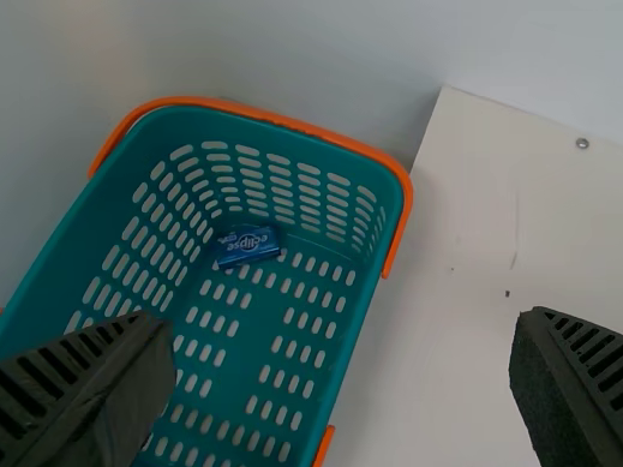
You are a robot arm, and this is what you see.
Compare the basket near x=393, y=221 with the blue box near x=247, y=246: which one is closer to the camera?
basket
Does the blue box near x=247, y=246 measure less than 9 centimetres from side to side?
Yep.
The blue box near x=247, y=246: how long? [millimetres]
75
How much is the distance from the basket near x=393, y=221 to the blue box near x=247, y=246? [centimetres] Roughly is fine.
25
